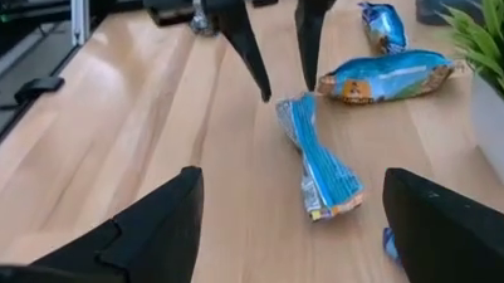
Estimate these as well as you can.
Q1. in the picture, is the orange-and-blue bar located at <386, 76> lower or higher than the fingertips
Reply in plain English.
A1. In the picture, the orange-and-blue bar located at <386, 76> appears higher than the fingertips.

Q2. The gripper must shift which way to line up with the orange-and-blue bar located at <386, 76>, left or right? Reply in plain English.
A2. Horizontally, the orange-and-blue bar located at <386, 76> is offset from the gripper to the right.

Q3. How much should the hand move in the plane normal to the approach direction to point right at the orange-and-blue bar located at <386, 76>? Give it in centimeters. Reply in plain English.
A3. The in-plane displacement from the gripper axis to the orange-and-blue bar located at <386, 76> amounts to 11.1 cm to the right and 4.4 cm down.

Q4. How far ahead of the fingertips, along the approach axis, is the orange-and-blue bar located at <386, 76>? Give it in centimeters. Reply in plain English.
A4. The approach depth from the fingertips to the orange-and-blue bar located at <386, 76> is about 27.3 cm.

